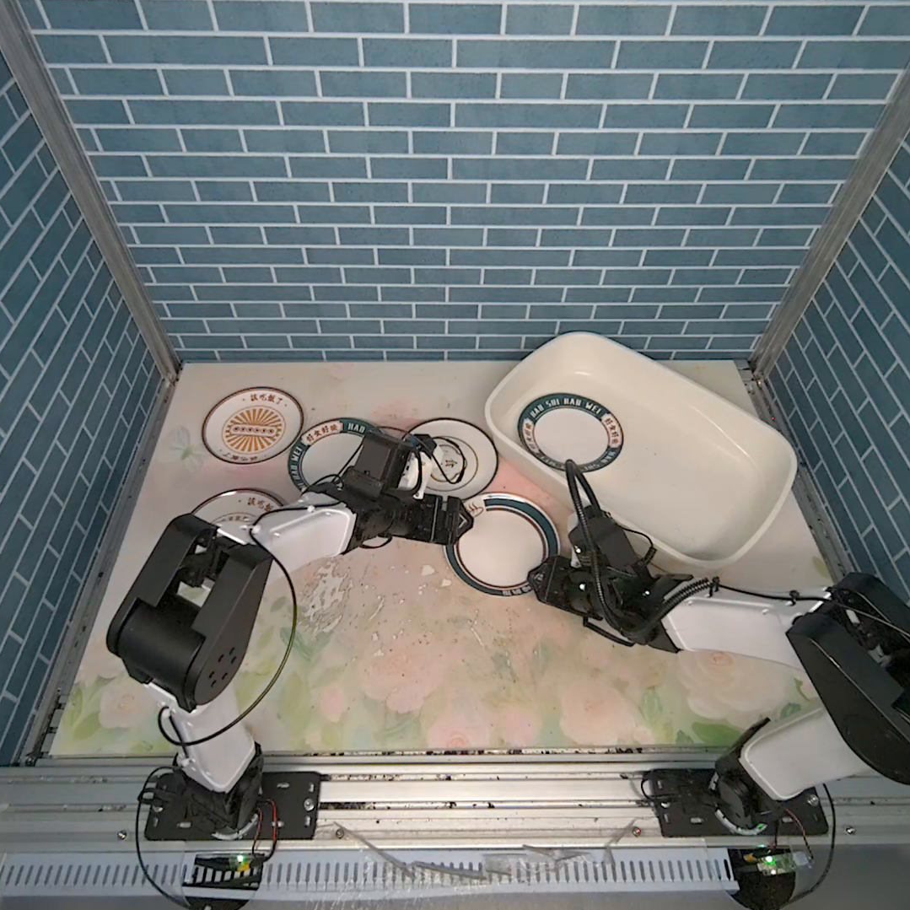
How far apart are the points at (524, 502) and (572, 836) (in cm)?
46.4
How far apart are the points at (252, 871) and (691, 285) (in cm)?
111.4
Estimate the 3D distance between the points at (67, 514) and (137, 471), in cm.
21.0
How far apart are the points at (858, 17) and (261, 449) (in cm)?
107.3
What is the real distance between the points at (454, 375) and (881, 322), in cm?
70.5
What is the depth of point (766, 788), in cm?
63.0
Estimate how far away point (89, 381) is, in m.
0.992
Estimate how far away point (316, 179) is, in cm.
97.1
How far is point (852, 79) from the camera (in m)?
0.862
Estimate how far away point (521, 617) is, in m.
0.910
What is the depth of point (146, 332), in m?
1.186
